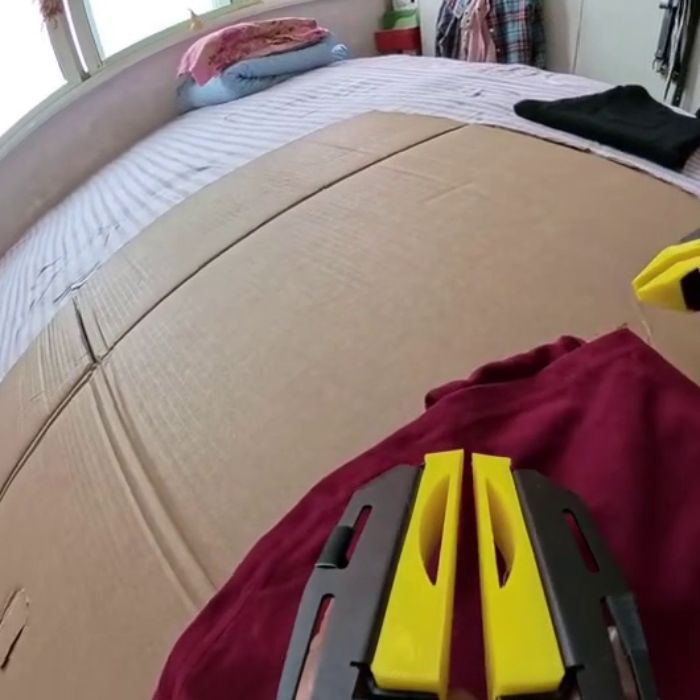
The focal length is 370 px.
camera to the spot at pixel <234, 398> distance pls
18.1 in
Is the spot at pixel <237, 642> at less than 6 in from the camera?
no
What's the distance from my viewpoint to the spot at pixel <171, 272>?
29.4 in
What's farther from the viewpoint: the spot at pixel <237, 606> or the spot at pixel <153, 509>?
the spot at pixel <153, 509>
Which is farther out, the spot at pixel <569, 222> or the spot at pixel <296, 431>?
the spot at pixel <569, 222>
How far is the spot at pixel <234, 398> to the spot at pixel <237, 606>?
9.7 in
